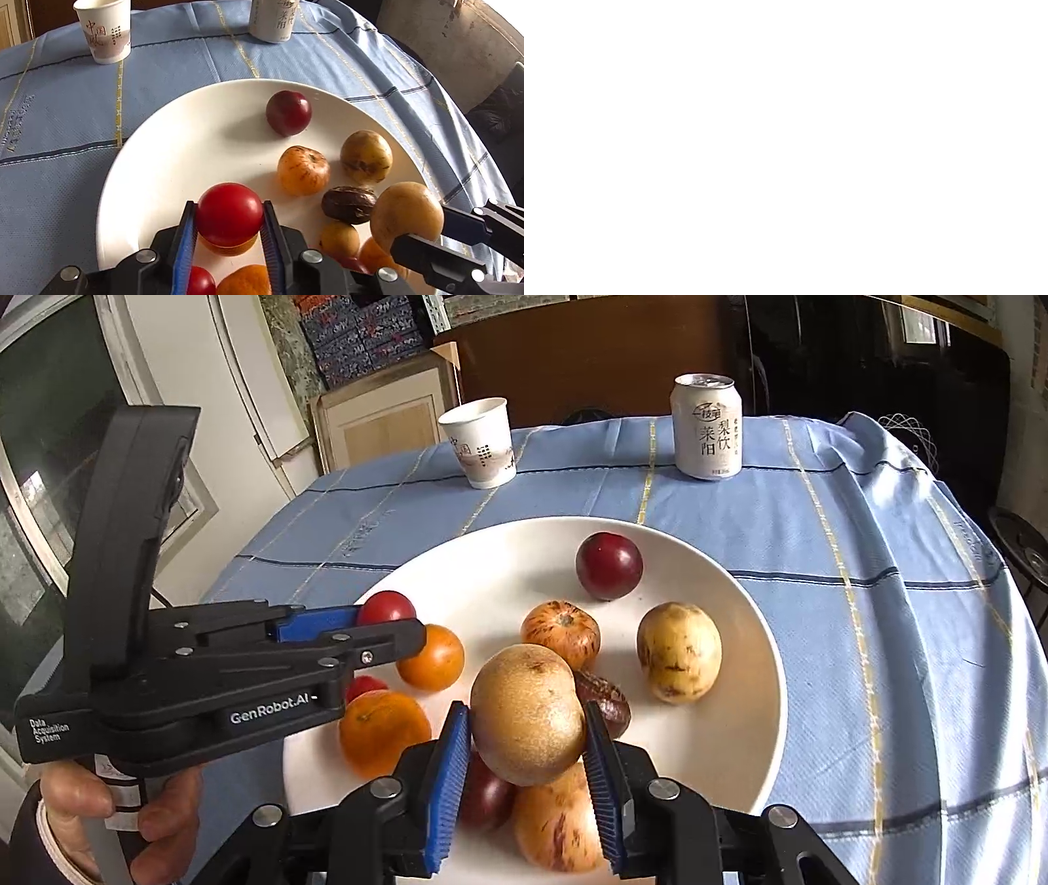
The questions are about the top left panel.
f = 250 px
1. In the actual world, the small tomato at pixel 199,288 is how far from the red tomato at pixel 230,214?
approximately 54 millimeters
2. How far should the jaws open to grab the dark red plum at pixel 288,113?
approximately 40 millimeters
3. Estimate the true distance between the dark wrinkled fruit at pixel 349,205 and the yellow-brown fruit at pixel 367,156.
approximately 46 millimeters
4. How far is the drink can at pixel 275,10 from me, looking through this camera?
approximately 298 millimeters
